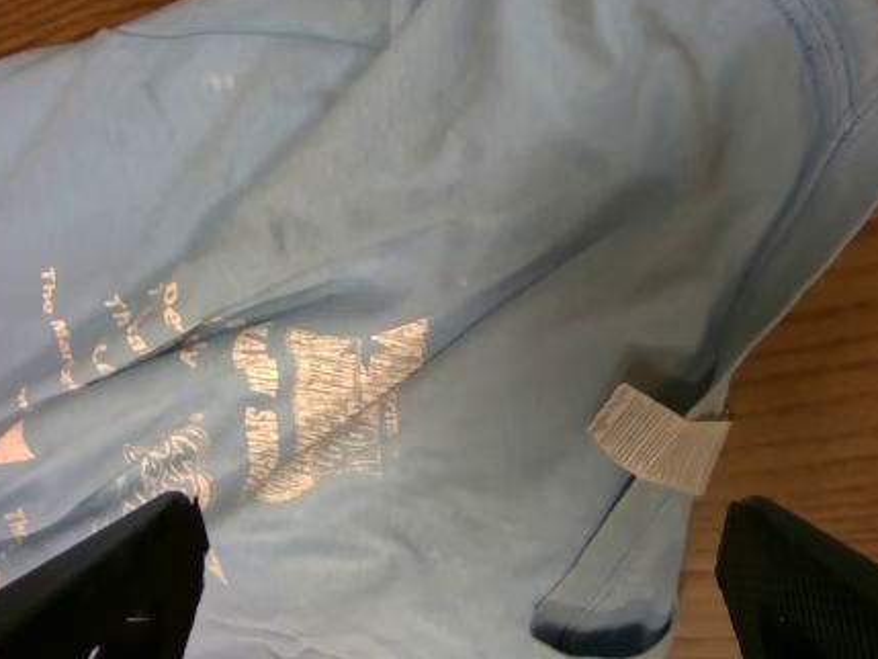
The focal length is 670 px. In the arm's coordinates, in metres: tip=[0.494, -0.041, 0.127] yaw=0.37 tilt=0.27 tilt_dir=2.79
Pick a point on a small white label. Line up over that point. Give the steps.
Small white label: at (662, 436)
Going straight down, the gripper lands at: (545, 298)
Error right in the image ≈ 0.040 m
Error up in the image ≈ -0.043 m
Image right, in the arm's axes = (cos(yaw), sin(yaw)) = (cos(0.37), sin(0.37)) = (0.932, 0.362)
Image up, in the arm's axes = (-sin(yaw), cos(yaw)) = (-0.362, 0.932)
Move = error right * image right + error up * image up = 0.040 * (0.932, 0.362) + (-0.043) * (-0.362, 0.932) = (0.053, -0.026) m
Goal = tip + move = (0.494, -0.041) + (0.053, -0.026) = (0.547, -0.067) m
Length of the move = sqrt(0.053^2 + (-0.026)^2) = 0.059 m
Lined up to begin with (within 0.02 m)? 0.059 >= 0.02, so no
